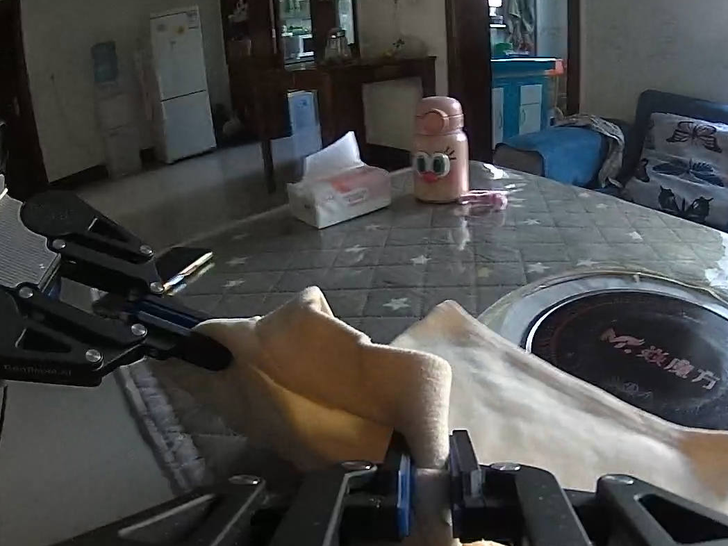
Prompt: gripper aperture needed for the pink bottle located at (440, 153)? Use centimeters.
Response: Just about 8.0 centimeters.

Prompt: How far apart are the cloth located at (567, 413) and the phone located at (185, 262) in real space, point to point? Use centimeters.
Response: I'd say 49.5 centimeters.

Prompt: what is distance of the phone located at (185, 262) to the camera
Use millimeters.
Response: Its depth is about 601 millimeters.

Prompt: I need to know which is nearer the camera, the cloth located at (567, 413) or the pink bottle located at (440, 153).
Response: The nearer one is the cloth.

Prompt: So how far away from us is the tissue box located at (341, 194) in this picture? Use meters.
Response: The camera is 0.686 meters from the tissue box located at (341, 194).

